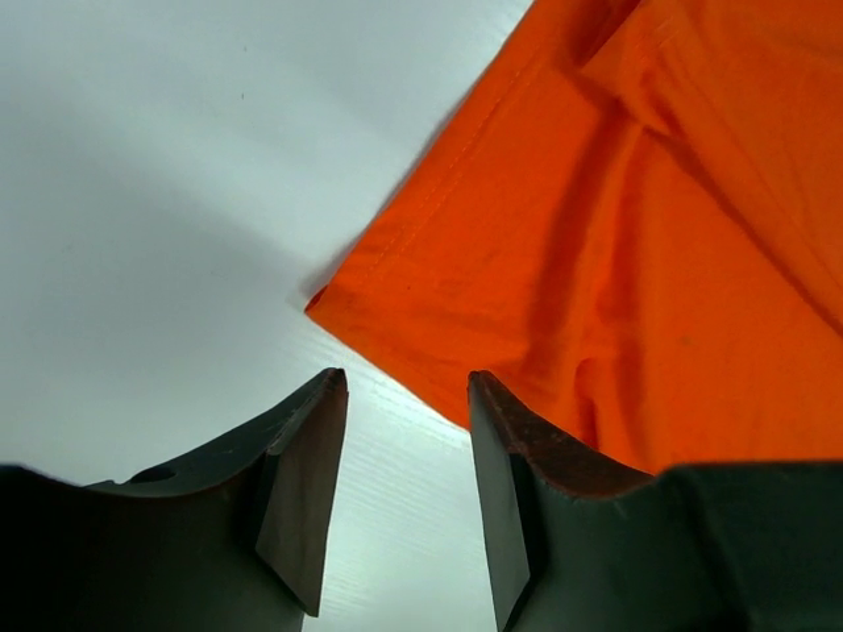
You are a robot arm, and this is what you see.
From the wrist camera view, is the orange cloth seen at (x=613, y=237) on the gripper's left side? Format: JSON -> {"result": false}
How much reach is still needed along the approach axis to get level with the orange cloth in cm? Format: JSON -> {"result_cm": 9.4}
